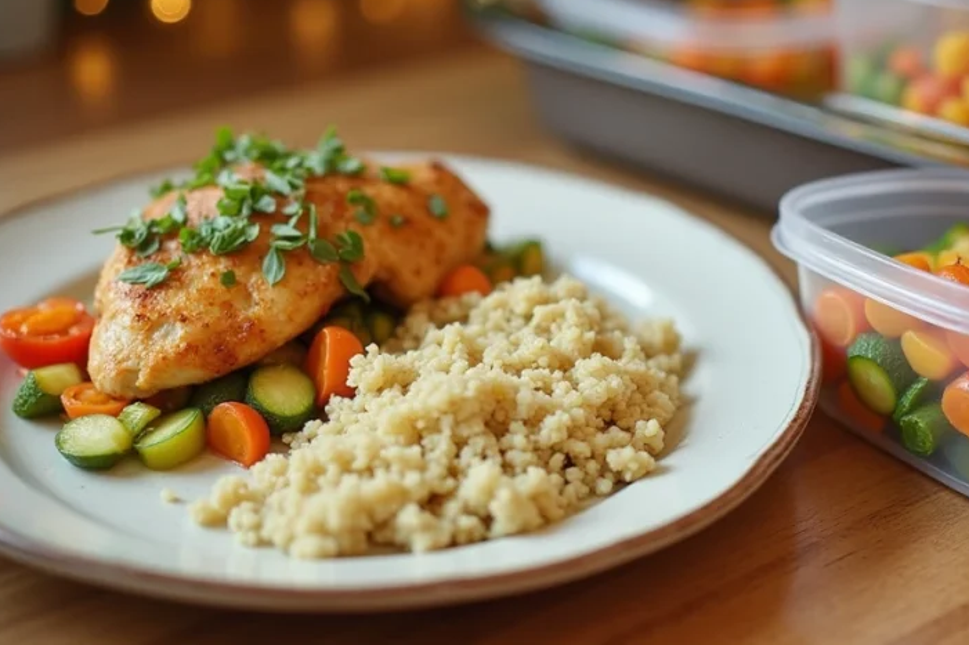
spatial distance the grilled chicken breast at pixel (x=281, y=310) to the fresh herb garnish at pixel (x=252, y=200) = 1.6 in.
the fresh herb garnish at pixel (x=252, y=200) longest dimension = 3.6 in.
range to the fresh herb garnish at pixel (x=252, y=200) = 23.0 in.
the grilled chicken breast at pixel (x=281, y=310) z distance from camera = 22.1 in.
